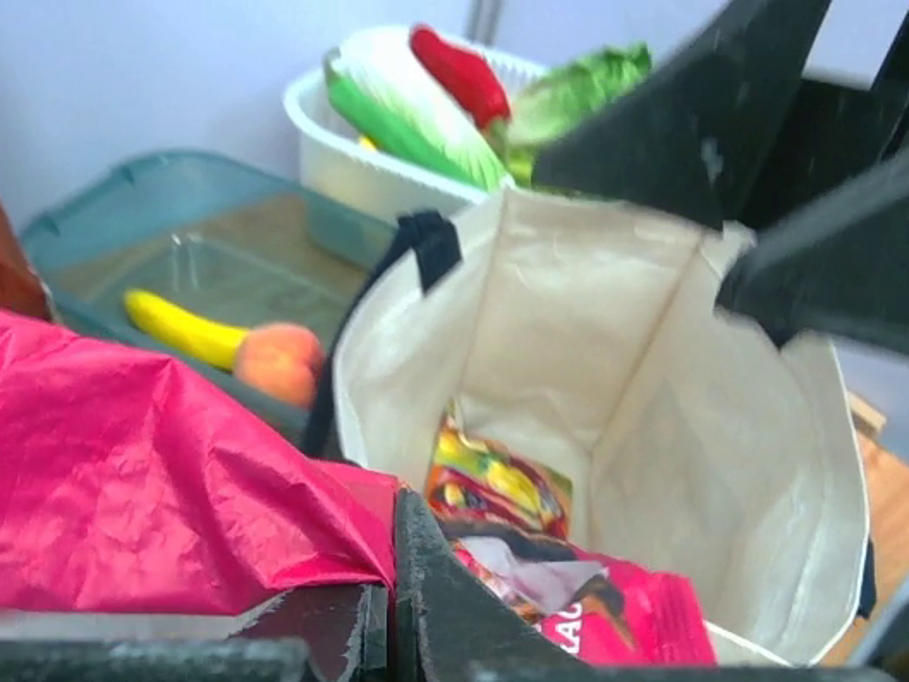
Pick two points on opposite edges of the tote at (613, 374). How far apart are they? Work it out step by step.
Actual span ≈ 25.6 cm
Edges: (384, 270), (862, 489)
Span in pixels = √((862 − 384)² + (489 − 270)²) = 526 px
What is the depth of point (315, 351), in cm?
58.8
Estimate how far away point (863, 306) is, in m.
0.144
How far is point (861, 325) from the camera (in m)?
0.146
